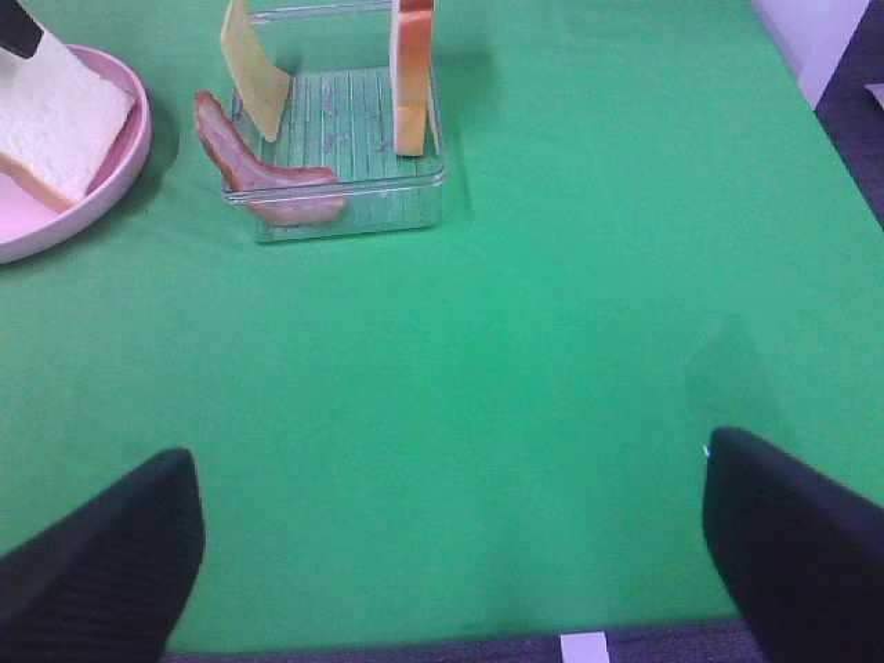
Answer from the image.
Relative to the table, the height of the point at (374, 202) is 0.020 metres.
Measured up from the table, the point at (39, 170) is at 0.026 metres.
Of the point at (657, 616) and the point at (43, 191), the point at (43, 191) is higher.
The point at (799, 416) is 0.000 metres above the table.
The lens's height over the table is 0.331 metres.
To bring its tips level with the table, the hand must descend 0.215 metres.
